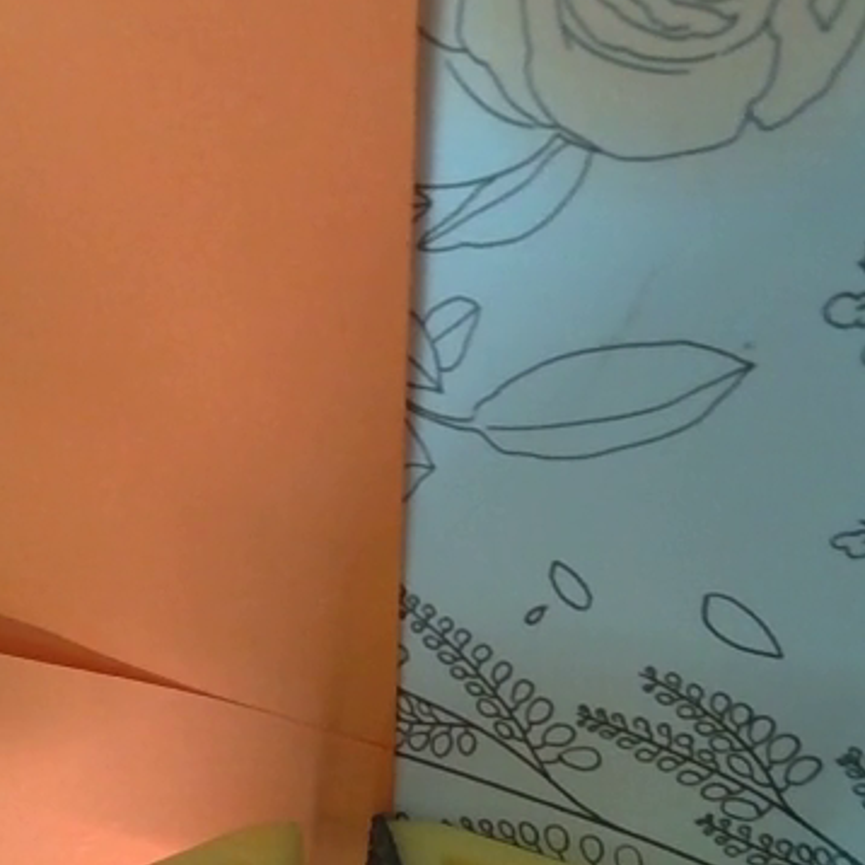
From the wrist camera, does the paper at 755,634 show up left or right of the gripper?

Right.

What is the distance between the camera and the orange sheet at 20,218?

3.4 inches.

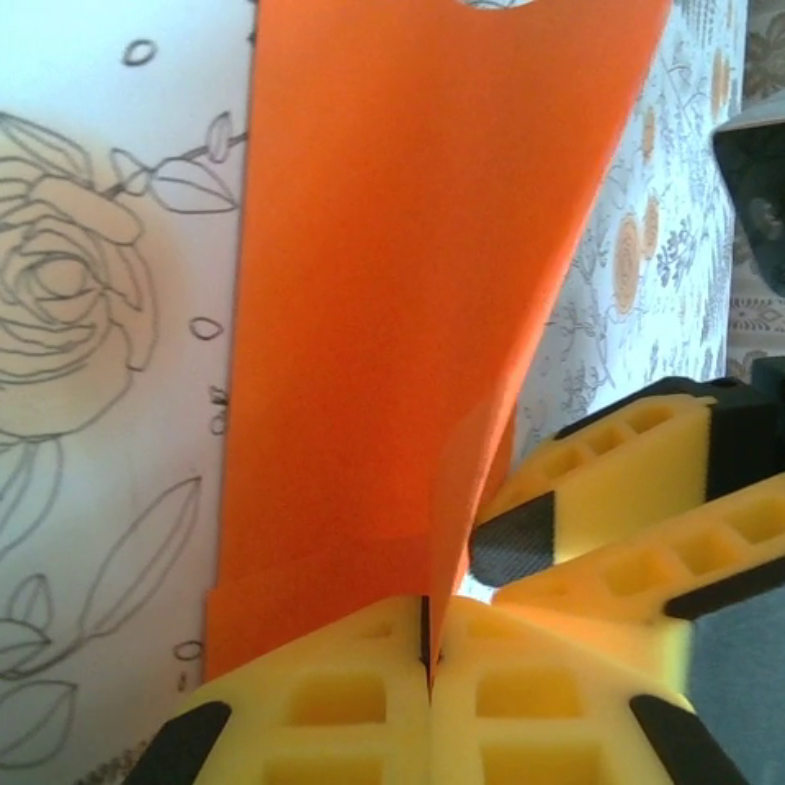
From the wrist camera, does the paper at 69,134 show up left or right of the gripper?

Left.

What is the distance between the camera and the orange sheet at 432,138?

3.9 inches.

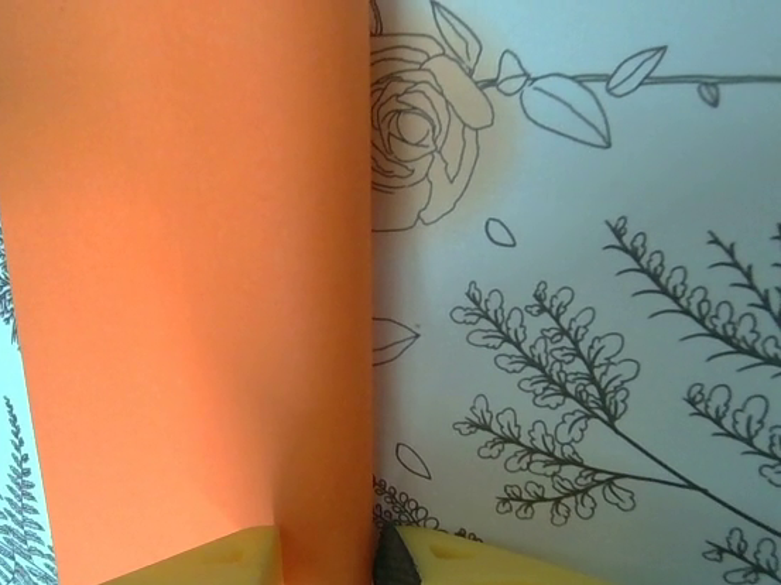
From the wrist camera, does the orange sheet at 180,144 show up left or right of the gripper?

Left.

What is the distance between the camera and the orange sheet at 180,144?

3.5 inches.

